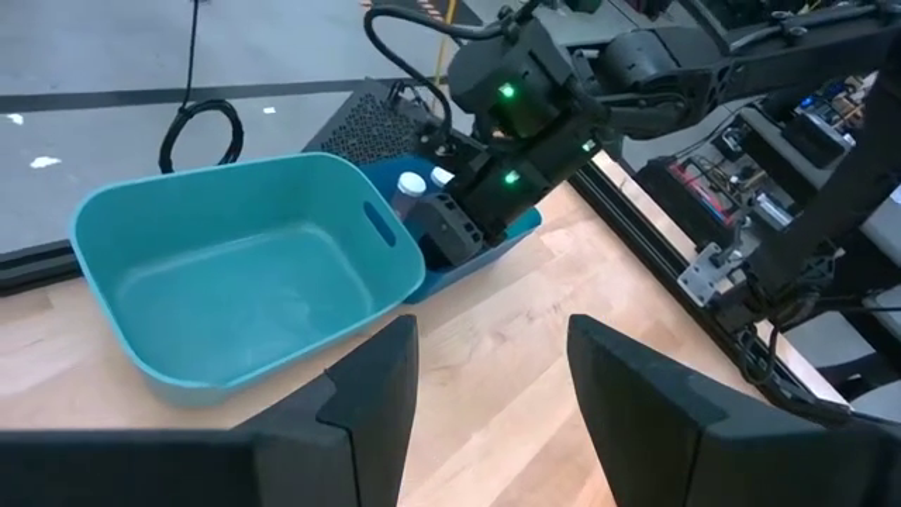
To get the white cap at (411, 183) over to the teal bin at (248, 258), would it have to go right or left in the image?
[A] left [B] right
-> A
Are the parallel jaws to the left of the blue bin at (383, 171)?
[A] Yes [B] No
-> B
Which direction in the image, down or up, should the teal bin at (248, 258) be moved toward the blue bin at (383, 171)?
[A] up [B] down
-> A
